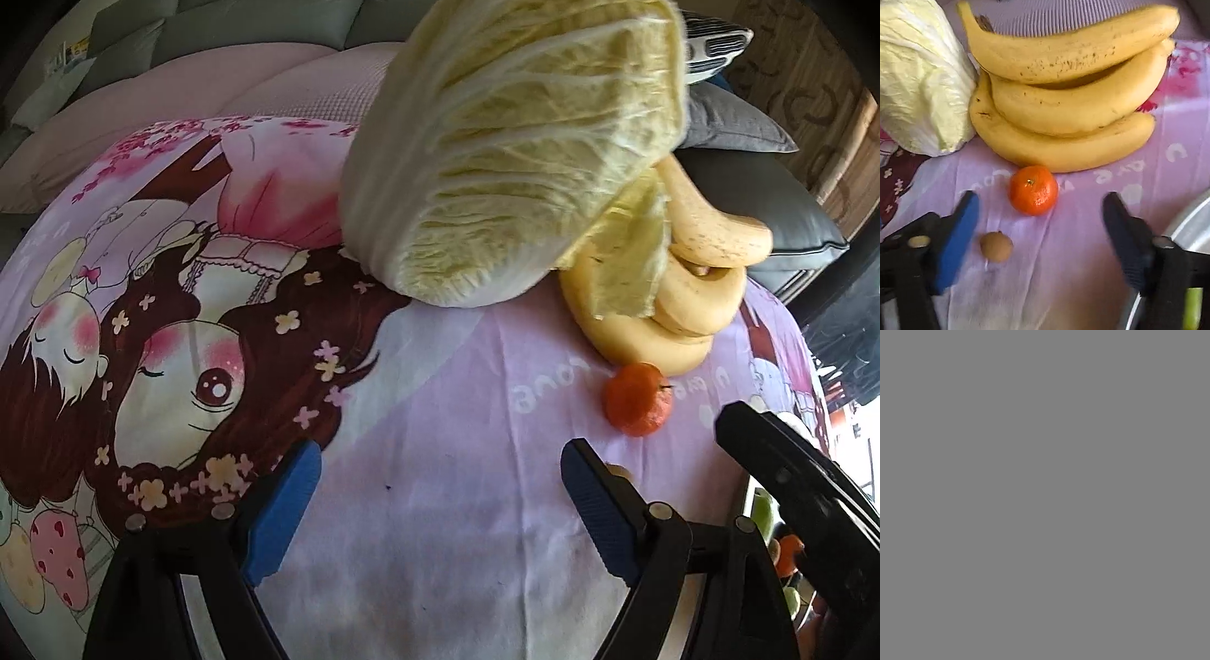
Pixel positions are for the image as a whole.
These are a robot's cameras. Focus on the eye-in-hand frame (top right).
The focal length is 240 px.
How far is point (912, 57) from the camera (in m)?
0.14
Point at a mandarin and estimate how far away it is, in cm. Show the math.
Pixel: (1034, 190)
Edges: (1033, 165), (1033, 216)
Size in pixels = 216 - 165 = 51 px
Actual size ≈ 4.0 cm
Distance from the camera = focal length × actual size / size in pixels = 240 × 4.0 / 51 = 18.8 cm
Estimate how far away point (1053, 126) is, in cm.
18.3
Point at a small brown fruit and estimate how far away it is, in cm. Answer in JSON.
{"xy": [996, 246], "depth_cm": 16.2}
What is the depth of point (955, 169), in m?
0.23
